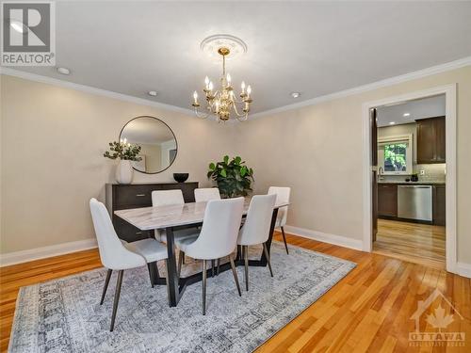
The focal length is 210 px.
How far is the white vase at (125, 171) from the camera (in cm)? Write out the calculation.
Edges: (124, 159), (124, 184)
Real span: about 38.0 cm
Span in pixels = 184 - 159 = 25 px
Depth = focal length * real span / span in pixels = 210 * 38.0 / 25 = 319.2 cm
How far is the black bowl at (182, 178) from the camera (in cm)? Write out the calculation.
Edges: (173, 176), (189, 176)
Real span: about 30.1 cm
Span in pixels = 189 - 173 = 16 px
Depth = focal length * real span / span in pixels = 210 * 30.1 / 16 = 395.1 cm
